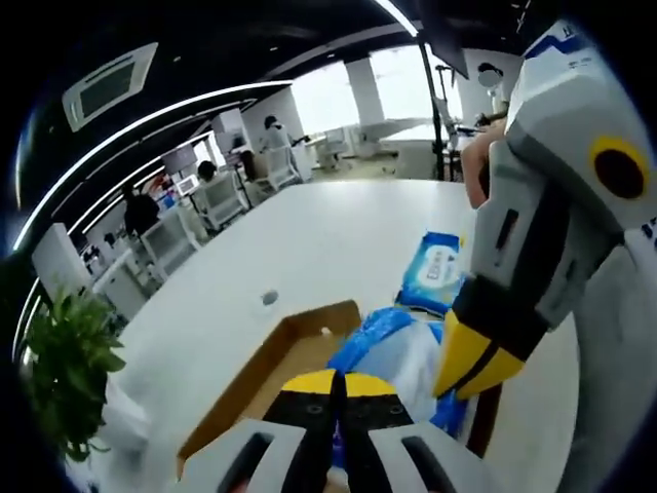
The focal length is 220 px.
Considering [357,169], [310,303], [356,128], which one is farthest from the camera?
[356,128]

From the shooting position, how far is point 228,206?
2.235 meters

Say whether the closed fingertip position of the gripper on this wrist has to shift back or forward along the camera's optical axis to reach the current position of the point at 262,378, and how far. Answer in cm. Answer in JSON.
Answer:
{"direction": "forward", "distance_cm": 15.4}

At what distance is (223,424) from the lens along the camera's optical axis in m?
0.215

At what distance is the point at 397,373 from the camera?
10.5 centimetres

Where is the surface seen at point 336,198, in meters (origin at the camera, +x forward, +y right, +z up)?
(0.793, -0.011, 0.253)

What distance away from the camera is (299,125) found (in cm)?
464.8

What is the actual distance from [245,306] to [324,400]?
1.399 feet

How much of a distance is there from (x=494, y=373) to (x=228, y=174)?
258.9cm

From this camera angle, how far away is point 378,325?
0.418 ft

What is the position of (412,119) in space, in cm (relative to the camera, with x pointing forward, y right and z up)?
(370.1, 157.6, 315.2)

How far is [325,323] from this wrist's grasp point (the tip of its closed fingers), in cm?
15.1

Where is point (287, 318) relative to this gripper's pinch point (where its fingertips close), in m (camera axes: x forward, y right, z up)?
(0.201, -0.078, -0.033)

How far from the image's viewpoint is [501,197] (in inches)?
2.59

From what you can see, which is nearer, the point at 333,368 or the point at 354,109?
the point at 333,368

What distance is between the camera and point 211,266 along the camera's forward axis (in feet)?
2.102

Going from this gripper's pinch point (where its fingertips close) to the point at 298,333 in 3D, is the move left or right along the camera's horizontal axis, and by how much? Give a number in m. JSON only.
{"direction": "left", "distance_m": 0.063}

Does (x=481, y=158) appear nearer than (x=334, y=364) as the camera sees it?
Yes

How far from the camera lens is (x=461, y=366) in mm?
81

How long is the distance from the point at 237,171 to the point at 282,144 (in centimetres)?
86.6

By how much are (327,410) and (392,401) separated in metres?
0.025

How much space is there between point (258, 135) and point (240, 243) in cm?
610.9

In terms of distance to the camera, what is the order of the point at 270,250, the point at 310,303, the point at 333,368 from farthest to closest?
the point at 270,250
the point at 310,303
the point at 333,368

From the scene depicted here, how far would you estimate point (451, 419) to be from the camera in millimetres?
86

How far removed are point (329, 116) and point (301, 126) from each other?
2.626 feet

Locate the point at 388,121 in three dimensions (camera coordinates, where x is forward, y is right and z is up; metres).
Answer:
(3.933, 1.093, 3.187)

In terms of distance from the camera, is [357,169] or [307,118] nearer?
[357,169]
